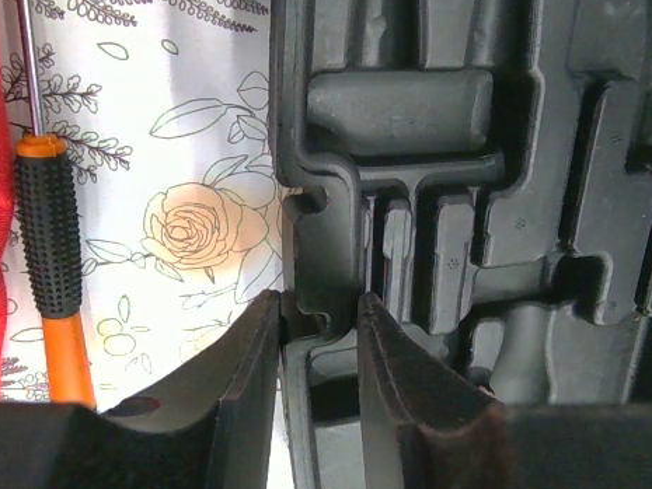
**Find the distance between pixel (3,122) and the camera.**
~120 millimeters

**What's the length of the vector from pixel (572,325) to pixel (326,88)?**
~120 millimeters

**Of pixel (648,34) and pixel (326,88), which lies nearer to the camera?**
pixel (326,88)

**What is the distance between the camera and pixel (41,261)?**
~132 millimeters

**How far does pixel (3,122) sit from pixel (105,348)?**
~69 millimeters

